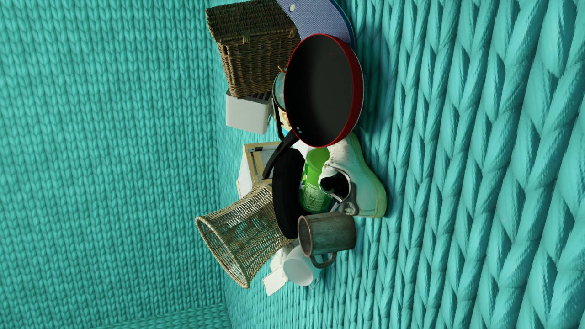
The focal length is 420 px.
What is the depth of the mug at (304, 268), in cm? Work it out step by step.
Edges: (288, 254), (313, 282)
True size ≈ 9.9 cm
Size in pixels = √((313 − 288)² + (282 − 254)²) = 38 px
Distance = focal length × true size / size in pixels = 420 × 9.9 / 38 = 109.4 cm
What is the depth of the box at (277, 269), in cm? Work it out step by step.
Edges: (292, 242), (268, 296)
True size ≈ 17.7 cm
Size in pixels = √((292 − 268)² + (296 − 242)²) = 59 px
Distance = focal length × true size / size in pixels = 420 × 17.7 / 59 = 126.0 cm
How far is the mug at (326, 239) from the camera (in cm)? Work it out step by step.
Edges: (298, 239), (356, 239)
True size ≈ 12.6 cm
Size in pixels = 356 − 298 = 58 px
Distance = focal length × true size / size in pixels = 420 × 12.6 / 58 = 91.2 cm
